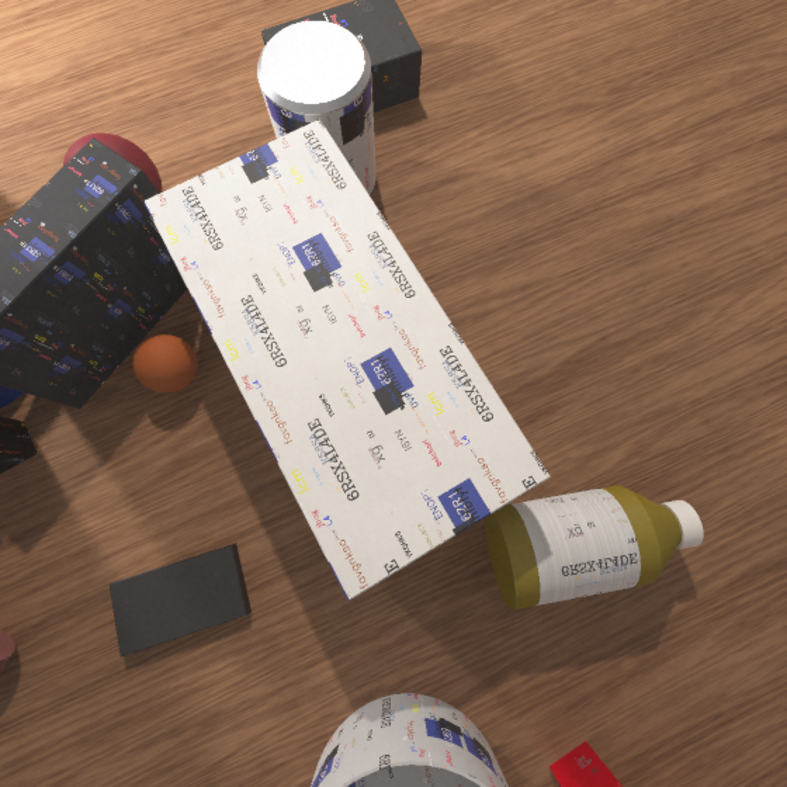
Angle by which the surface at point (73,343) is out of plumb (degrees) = 0
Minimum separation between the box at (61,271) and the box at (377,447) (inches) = 0.4
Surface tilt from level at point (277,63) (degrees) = 0
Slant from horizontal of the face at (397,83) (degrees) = 90
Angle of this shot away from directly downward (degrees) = 13
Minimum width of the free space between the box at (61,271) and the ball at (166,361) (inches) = 0.8
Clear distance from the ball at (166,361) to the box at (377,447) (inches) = 1.3
